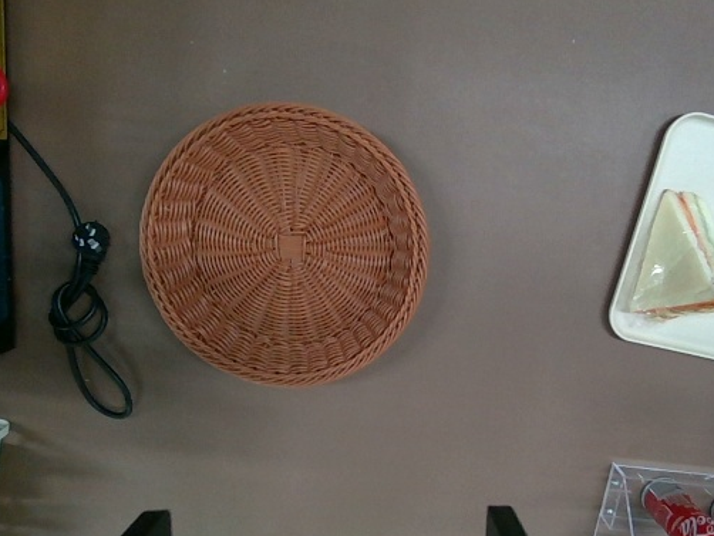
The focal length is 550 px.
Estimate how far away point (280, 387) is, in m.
0.597
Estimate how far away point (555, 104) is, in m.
0.599
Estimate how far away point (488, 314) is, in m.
0.647
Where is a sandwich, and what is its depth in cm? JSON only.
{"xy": [683, 276], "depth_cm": 62.4}
